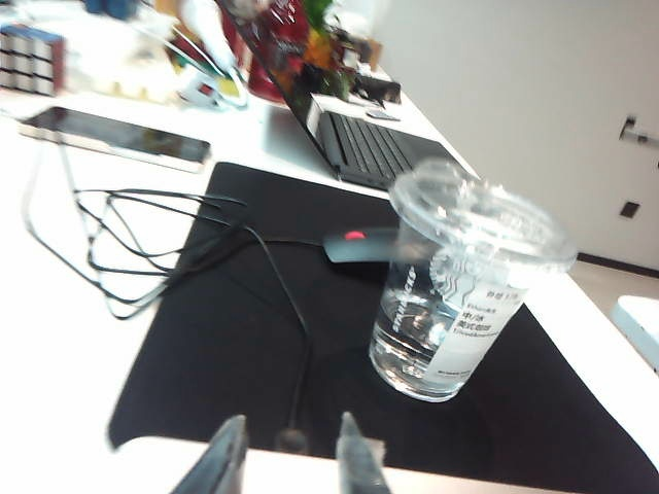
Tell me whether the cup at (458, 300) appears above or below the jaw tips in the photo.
In the photo, the cup at (458, 300) is above the jaw tips.

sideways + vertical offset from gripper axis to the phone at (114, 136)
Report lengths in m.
In the end effector's frame, pointing the fingers straight at the phone at (114, 136) calls for a shift of 0.209m to the left and 0.045m down.

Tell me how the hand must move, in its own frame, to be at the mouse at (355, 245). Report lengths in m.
It's 0.020m to the right, 0.096m down and 0.256m forward.

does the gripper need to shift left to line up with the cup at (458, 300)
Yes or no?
no

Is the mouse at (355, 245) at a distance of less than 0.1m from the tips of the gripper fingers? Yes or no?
no

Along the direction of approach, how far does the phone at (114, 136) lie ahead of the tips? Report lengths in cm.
38.1cm along the approach axis.

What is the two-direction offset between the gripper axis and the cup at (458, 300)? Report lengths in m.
The in-plane displacement from the gripper axis to the cup at (458, 300) amounts to 0.065m to the right and 0.049m down.

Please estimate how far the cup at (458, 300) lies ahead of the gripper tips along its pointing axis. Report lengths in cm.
Looks like 11.8cm.

